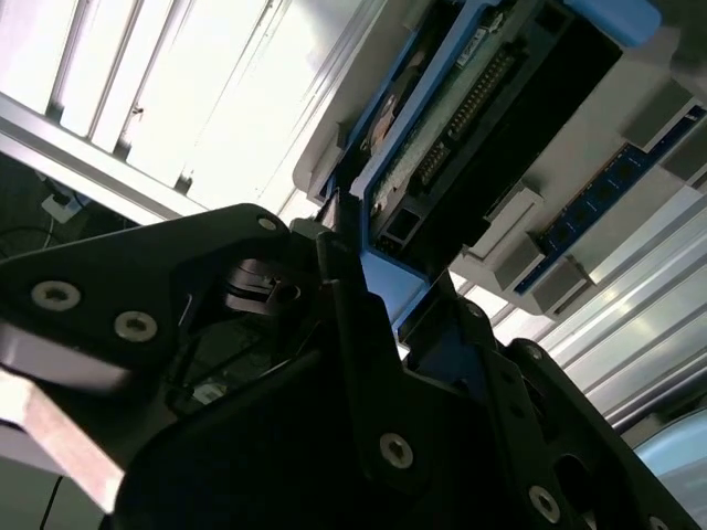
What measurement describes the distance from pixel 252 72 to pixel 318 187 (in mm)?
73

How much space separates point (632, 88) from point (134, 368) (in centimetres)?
27.2

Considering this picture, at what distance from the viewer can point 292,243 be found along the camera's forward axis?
4.60 inches

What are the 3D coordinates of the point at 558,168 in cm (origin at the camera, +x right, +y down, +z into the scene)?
(12.2, -5.5, 25.7)

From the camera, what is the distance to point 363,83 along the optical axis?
23.6 cm

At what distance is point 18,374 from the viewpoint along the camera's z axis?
0.207 feet

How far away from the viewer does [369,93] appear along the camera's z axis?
9.38 inches

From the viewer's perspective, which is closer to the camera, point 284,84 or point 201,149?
point 284,84

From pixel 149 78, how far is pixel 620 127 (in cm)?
26.6

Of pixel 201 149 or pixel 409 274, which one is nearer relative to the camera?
pixel 409 274

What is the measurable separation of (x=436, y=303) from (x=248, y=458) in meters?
0.09

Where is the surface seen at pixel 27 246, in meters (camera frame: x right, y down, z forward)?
(-0.945, -0.043, 1.259)

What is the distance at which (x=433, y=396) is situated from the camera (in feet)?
0.30

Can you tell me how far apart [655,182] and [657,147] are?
4.2cm

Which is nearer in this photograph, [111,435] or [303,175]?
[111,435]

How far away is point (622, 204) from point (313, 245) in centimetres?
23.7

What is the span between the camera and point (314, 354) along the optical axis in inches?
3.39

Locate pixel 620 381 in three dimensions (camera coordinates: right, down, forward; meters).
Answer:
(0.228, 0.102, 0.368)

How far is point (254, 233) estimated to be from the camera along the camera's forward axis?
10.5 centimetres

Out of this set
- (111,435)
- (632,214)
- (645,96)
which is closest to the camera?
(111,435)

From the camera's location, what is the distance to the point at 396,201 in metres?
0.12

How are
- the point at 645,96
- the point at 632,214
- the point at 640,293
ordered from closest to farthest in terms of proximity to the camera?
1. the point at 645,96
2. the point at 632,214
3. the point at 640,293

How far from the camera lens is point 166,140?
10.30 inches
